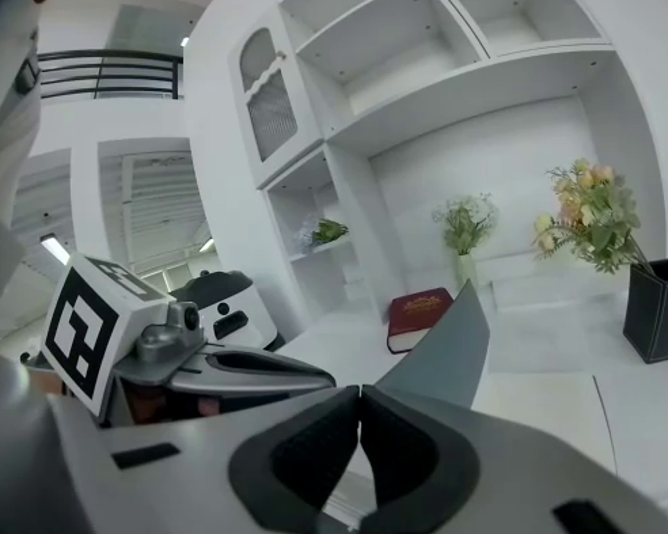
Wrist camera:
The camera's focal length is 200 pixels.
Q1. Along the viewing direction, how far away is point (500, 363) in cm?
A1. Roughly 23.5 cm.

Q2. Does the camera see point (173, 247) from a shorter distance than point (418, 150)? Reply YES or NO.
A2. NO

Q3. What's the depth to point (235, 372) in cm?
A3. It's roughly 11.1 cm from the lens.

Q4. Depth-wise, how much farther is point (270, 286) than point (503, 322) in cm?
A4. I'd say 90.1 cm.

